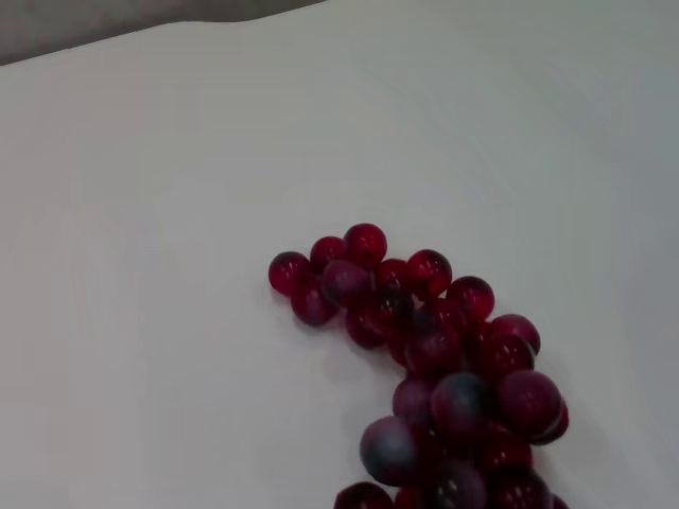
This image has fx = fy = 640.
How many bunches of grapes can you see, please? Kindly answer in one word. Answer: One
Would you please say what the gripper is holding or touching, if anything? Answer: No gripper fingers or jaws are visible in the photo, so nothing can be seen being held or touched.
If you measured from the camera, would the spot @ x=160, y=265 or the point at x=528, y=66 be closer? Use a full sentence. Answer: Measured from the camera, the closer of the spot @ x=160, y=265 and the point at x=528, y=66 is the spot @ x=160, y=265.
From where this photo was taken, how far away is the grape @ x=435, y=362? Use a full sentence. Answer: The range from the camera to the grape @ x=435, y=362 is 229 millimeters.
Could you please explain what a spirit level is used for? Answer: A spirit level is used to check whether a surface is perfectly horizontal or vertical.
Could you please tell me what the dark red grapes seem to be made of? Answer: They look like shiny artificial grapes, probably made of plastic.
